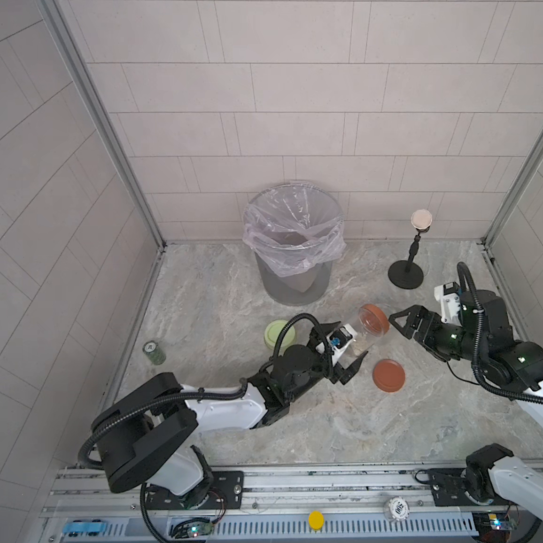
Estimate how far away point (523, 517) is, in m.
0.697
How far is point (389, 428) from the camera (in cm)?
82.9
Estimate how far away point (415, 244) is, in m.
1.024
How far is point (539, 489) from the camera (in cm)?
54.7
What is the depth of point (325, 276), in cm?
110.7
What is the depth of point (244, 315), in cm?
103.2
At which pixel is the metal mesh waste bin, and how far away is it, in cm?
(275, 285), 107.3 cm
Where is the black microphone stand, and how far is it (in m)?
(398, 269), 1.149 m
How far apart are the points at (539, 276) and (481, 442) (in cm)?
51.0
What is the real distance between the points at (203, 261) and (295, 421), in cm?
60.7
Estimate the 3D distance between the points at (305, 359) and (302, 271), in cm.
29.0
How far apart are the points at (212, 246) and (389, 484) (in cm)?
87.8
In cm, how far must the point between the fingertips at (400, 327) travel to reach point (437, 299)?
9.8
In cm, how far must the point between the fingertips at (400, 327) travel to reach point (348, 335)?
14.3
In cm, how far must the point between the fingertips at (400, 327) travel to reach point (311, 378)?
22.2
